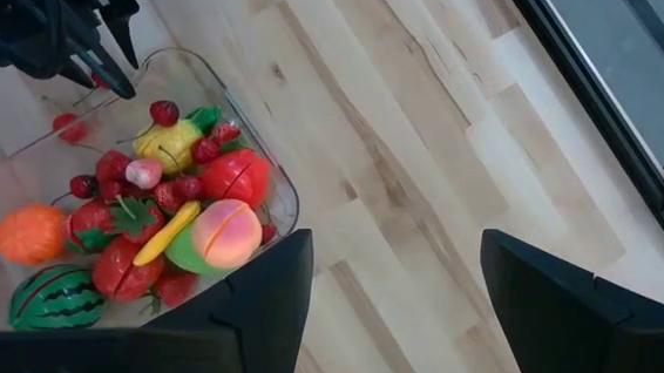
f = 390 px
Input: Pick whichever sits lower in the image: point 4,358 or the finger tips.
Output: In the image, point 4,358 appears lower than the finger tips.
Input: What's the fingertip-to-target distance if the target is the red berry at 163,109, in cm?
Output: Estimated at 29.5 centimeters.
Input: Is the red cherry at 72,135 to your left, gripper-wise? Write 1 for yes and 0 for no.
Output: 1
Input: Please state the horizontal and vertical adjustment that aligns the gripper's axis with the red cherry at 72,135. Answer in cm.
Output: Move the gripper 29.2 centimeters left and 2.9 centimeters down.
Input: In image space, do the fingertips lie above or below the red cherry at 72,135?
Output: In the image, the fingertips are below the red cherry at 72,135.
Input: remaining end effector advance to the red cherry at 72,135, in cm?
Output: Still 25.4 centimeters.
